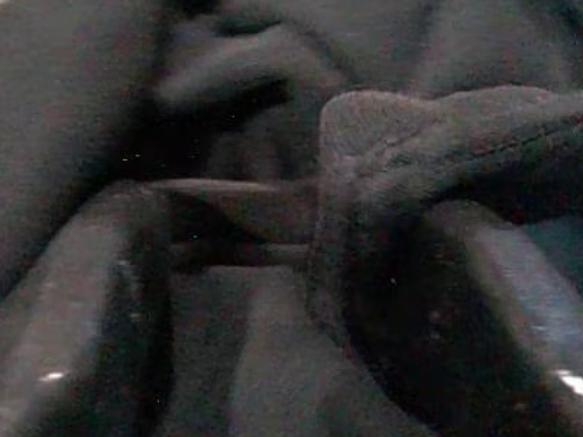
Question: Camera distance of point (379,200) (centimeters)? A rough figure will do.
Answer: The range from the camera to point (379,200) is 8 centimeters.

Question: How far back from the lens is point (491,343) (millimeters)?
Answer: Point (491,343) lies at roughly 66 millimeters from the camera.

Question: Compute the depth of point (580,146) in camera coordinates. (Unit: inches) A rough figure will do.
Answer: From the lens, point (580,146) is about 3 inches away.

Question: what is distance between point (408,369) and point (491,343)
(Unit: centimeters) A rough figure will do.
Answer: The distance separating point (408,369) and point (491,343) is roughly 2 centimeters.

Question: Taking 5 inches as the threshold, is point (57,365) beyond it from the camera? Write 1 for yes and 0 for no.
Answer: 0

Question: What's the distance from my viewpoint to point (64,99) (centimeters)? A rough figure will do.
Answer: The estimated depth of point (64,99) from the camera is 9 centimeters.

